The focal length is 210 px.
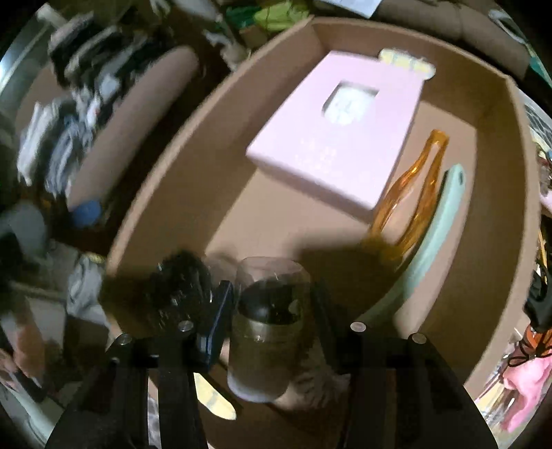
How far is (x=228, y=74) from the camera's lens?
66.4 centimetres

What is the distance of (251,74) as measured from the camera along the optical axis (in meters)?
0.148

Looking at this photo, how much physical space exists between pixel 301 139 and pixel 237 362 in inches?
6.62

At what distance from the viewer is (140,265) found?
0.155 meters

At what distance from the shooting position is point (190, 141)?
0.470 ft

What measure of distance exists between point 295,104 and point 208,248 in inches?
6.48

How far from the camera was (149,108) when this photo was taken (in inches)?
19.99

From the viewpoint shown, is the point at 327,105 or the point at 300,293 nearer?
the point at 300,293

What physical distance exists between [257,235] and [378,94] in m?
0.174

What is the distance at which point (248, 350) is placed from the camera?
0.108 metres

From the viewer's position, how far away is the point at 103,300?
0.134 metres

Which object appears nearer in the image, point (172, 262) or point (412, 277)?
point (412, 277)

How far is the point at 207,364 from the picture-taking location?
6.6 cm

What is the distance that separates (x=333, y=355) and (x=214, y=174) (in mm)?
163

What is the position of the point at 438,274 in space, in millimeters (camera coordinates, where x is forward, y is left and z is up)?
(126, -132, -36)

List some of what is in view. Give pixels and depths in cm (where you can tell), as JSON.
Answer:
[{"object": "glass jar", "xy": [265, 328]}, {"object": "pink box", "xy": [340, 131], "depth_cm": 14.7}]

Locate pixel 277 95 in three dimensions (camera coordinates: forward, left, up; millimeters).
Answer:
(181, -7, 132)

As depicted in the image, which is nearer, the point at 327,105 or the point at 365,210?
the point at 365,210
